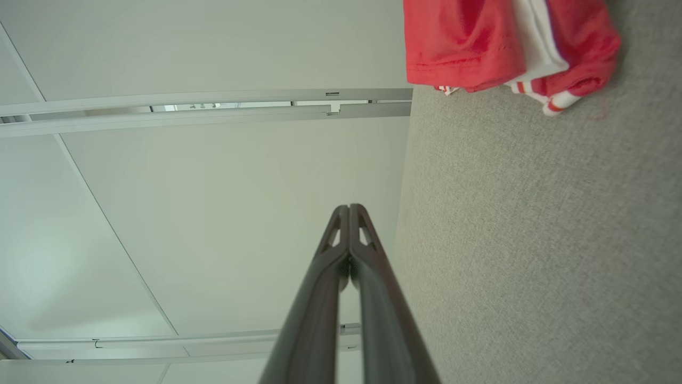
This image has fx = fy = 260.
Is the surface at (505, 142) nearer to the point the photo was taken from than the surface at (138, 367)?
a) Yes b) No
a
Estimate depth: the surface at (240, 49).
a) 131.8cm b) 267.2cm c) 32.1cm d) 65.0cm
d
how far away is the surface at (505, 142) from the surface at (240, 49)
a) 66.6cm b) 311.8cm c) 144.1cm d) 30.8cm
a
